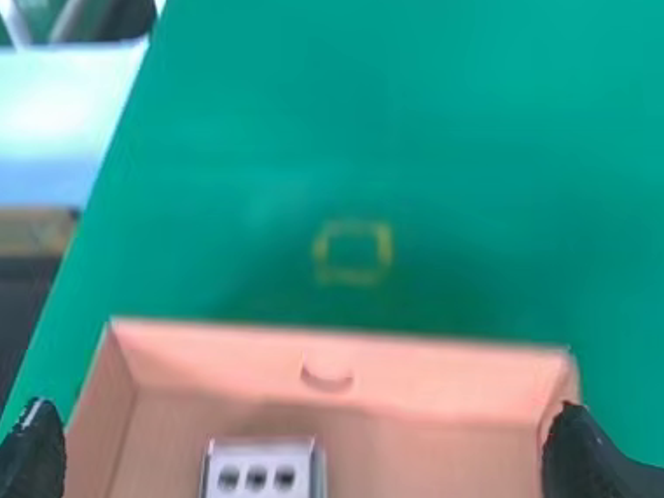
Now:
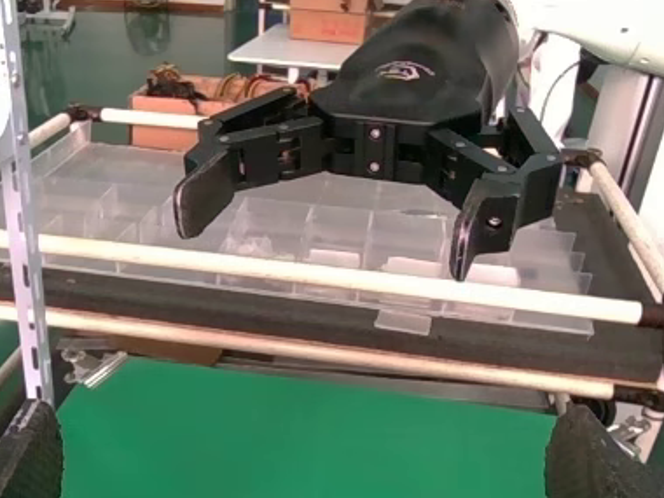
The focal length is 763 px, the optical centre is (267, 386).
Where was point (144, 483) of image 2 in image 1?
[338, 5]
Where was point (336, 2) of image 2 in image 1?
out of view
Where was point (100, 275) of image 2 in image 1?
out of view
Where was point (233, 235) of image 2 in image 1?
out of view
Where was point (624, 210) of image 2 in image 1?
out of view
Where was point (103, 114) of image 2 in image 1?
out of view
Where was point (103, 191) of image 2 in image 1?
out of view
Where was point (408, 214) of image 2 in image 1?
out of view
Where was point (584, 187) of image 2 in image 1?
out of view
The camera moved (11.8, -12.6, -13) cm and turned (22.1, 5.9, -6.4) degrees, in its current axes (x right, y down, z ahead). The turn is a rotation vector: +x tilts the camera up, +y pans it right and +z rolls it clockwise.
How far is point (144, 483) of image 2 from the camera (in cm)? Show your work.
Match in image 1: (338, 5)
Lens distortion: small
Corrected for the turn = (338, 5) rotated by (-22.1, -5.9, 6.4) degrees = (277, 332)
Shift in y = 332 - 483 = -151 px
Pixels from centre = 332 - 386 = -54 px
Depth = (focal length * move down - pixels from centre * move ahead) / shift = (763 * (-12.6) - (-54) * (-13)) / (-151) = (-9613.8 - 702) / (-151) = -10315.8 / (-151) = 68.3 cm
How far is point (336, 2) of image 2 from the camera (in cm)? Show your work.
Match in image 1: out of view, so can't triangulate
Depth by eye ~ 330.1 cm
